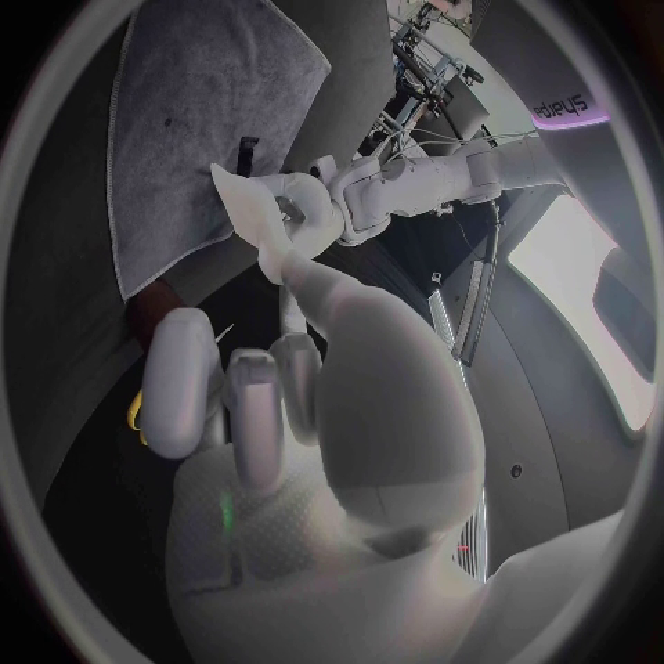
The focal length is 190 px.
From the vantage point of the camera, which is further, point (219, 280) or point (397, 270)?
point (397, 270)

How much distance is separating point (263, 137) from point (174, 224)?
17.1 centimetres

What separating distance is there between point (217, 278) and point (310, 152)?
1.072 feet

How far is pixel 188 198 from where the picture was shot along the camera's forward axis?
0.586ft

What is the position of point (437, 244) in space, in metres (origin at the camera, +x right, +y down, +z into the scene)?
(1.551, -0.981, 2.227)

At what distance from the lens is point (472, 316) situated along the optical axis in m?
0.60

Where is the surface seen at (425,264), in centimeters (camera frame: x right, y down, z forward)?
(139.8, -75.9, 236.7)

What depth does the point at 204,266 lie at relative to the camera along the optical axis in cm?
30.8

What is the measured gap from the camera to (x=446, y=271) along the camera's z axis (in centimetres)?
233.3

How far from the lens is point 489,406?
1057mm

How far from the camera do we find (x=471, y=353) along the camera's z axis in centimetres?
57.8

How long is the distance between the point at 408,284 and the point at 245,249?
7.398 feet

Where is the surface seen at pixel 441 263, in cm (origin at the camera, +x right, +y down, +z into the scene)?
(165.2, -78.3, 230.8)

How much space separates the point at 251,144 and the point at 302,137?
0.498 feet

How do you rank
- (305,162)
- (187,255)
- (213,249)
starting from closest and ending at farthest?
1. (187,255)
2. (213,249)
3. (305,162)

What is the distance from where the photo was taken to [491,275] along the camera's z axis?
0.53m

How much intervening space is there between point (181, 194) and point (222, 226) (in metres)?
0.11

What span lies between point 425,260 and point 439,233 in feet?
1.25

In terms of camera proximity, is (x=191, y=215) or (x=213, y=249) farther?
(x=213, y=249)

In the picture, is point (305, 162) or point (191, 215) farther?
point (305, 162)

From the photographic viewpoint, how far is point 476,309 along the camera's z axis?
586mm

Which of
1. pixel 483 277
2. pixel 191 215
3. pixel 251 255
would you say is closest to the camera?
pixel 191 215

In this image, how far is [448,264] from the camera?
2290mm
